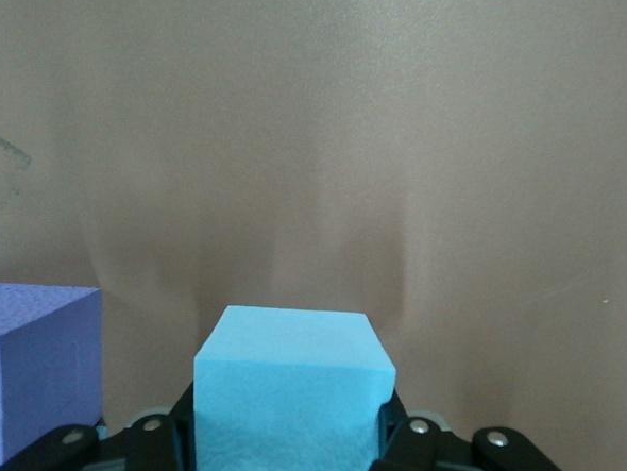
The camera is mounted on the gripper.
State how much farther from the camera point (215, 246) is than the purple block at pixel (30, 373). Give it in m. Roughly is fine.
0.04 meters
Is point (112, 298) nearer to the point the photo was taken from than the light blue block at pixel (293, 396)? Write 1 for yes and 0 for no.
0
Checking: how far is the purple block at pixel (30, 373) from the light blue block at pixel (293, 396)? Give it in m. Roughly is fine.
0.09 meters
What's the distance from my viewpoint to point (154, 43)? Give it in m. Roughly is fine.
0.16 meters
